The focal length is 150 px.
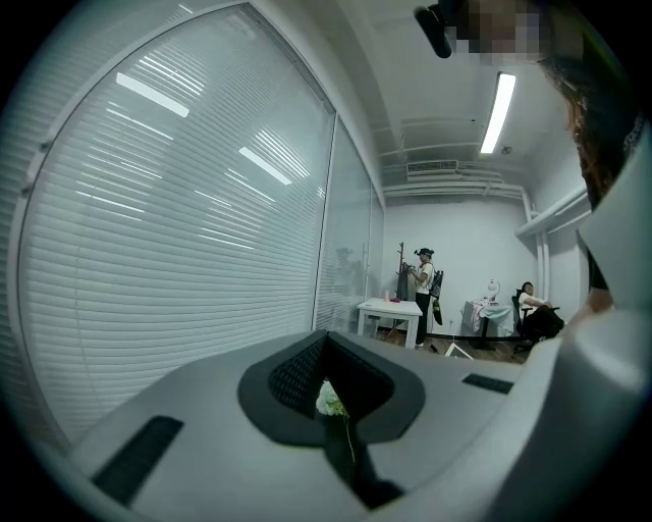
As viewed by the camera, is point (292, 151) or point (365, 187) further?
point (365, 187)

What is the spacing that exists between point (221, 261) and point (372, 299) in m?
1.81

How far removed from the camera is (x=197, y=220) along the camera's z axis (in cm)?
34.4

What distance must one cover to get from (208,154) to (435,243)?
3.16 meters

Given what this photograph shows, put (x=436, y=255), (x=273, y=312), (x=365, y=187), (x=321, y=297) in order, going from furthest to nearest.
(x=436, y=255)
(x=365, y=187)
(x=321, y=297)
(x=273, y=312)

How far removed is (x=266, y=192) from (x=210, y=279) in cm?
38.1

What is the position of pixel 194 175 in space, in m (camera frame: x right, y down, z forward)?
(-0.363, -0.230, 0.314)

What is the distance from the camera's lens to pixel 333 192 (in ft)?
3.29

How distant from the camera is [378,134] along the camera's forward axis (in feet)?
6.44

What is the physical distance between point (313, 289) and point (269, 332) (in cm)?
34.4

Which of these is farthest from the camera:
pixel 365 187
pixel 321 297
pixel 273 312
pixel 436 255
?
pixel 436 255

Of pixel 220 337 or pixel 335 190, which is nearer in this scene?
pixel 220 337

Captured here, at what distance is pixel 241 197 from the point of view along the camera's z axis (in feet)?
1.53

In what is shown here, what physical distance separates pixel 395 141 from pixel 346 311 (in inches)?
102.18

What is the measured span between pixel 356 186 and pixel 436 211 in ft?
6.95

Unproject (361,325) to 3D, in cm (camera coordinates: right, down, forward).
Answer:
(34.3, 65.3, 142.5)

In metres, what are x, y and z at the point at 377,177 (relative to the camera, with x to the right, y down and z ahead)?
(0.797, -1.275, 2.169)

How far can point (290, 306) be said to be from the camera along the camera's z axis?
28.46 inches

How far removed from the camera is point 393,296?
2.65 meters

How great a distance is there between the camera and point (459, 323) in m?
2.12

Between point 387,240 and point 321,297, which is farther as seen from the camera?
point 387,240

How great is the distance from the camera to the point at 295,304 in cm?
75.8

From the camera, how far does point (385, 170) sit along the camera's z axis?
8.417ft
